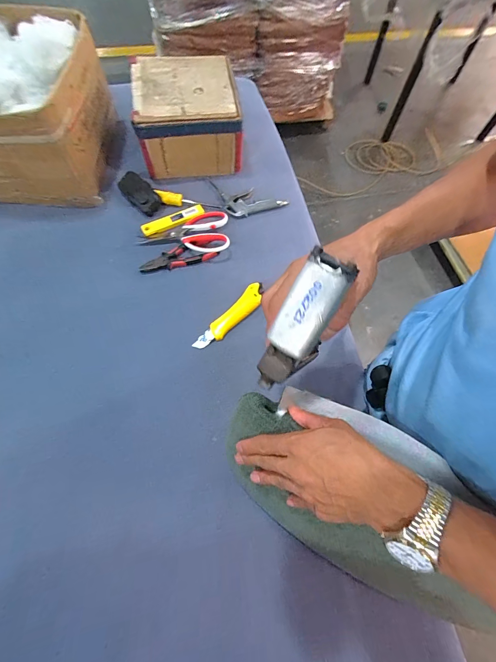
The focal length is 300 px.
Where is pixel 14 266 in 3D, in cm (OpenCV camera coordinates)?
(-45.0, -12.5, 58.7)

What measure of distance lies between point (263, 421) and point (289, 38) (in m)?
1.82

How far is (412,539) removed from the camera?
0.723ft

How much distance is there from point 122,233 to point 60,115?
20.8 cm

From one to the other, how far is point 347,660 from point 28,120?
3.000ft

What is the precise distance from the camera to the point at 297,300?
0.26m

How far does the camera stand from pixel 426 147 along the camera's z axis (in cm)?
189.3

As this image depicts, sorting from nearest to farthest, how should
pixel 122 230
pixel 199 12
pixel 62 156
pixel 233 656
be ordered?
pixel 233 656
pixel 62 156
pixel 122 230
pixel 199 12

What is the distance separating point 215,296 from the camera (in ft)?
1.93

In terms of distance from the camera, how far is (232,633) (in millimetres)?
397

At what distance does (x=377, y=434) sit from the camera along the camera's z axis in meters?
0.32

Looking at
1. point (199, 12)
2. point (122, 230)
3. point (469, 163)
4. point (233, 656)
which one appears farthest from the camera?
point (199, 12)

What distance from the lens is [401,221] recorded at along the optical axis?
309 mm

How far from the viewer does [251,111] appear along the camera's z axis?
2.814 feet

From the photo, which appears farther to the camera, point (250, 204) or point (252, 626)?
point (250, 204)

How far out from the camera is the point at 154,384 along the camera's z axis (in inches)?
20.46

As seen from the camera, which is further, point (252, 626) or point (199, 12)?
point (199, 12)

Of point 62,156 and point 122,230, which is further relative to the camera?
point 122,230

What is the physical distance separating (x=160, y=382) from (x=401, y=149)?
83.01 inches

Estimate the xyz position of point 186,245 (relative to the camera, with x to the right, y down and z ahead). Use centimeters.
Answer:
(-12.4, -17.1, 60.9)

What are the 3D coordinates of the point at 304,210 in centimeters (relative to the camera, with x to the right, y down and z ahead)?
(12.6, -26.7, 67.8)

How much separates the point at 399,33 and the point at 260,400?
8.132ft

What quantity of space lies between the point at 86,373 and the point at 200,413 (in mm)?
205
